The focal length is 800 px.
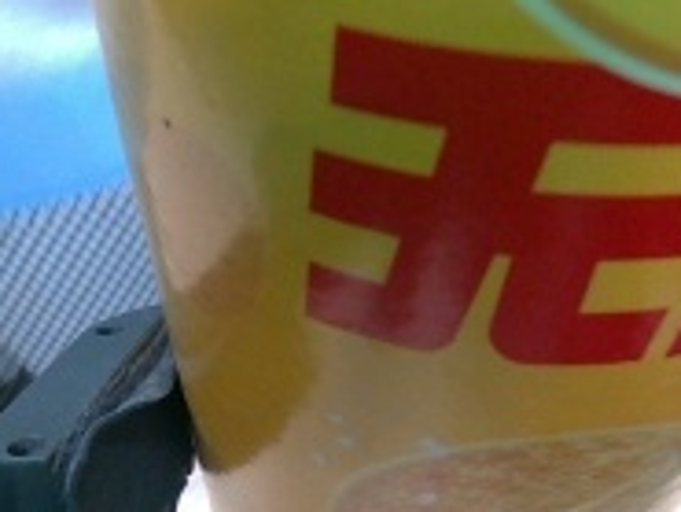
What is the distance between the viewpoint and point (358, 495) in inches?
2.62

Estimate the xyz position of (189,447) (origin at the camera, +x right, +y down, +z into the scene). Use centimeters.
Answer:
(-1.7, 2.1, 8.9)

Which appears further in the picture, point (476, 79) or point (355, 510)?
point (355, 510)

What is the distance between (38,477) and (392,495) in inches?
1.16

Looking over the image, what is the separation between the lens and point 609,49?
0.126 ft

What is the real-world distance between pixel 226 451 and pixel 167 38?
0.042 meters

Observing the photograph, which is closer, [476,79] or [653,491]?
[476,79]

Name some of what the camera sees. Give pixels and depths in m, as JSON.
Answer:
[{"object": "tube", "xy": [491, 337], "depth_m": 0.051}]

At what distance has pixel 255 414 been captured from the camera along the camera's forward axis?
6.7 centimetres

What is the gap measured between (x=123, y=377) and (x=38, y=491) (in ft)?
0.058

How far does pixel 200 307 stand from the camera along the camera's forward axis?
2.49 inches

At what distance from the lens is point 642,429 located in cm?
5.9

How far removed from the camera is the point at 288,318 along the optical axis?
0.056m

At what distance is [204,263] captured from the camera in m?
0.059

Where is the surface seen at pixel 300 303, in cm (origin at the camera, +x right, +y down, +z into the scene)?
(-0.3, 0.3, 5.5)

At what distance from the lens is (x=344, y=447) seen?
6.3 centimetres

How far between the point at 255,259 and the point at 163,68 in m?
0.013
